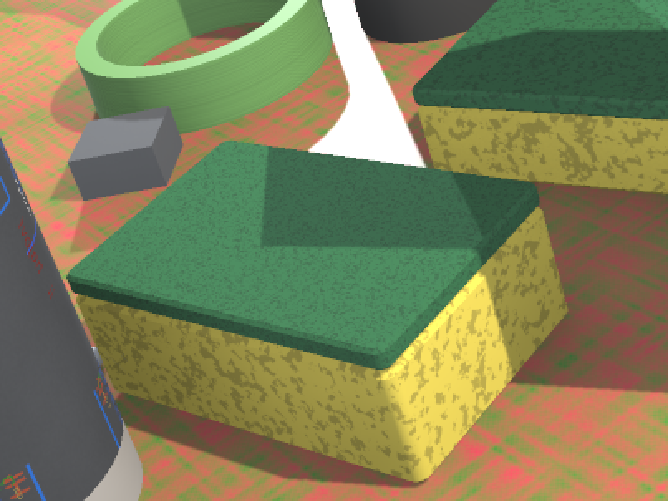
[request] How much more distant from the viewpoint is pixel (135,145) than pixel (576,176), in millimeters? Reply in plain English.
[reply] How much farther pixel (135,145) is than pixel (576,176) from the camera: 69 mm.
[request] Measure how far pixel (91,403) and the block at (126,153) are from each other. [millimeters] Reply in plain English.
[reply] From pixel (91,403) to the block at (126,153) it is 159 mm.
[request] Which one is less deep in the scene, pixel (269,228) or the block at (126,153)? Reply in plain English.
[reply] For pixel (269,228) versus the block at (126,153), closer to the camera is pixel (269,228).
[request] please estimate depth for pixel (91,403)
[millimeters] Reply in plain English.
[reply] As far as I can tell, pixel (91,403) is 362 mm from the camera.
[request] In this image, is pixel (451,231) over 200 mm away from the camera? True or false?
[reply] true
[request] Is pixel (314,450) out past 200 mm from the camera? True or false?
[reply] true
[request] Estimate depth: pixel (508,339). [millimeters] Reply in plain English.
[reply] The camera sees pixel (508,339) at a depth of 373 mm.
